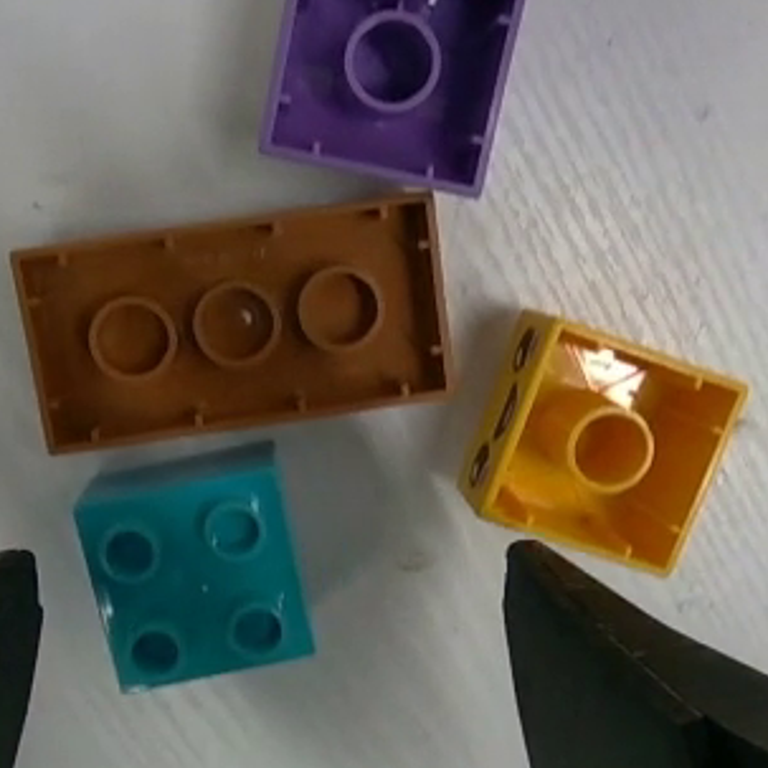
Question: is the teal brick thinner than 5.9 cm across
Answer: yep

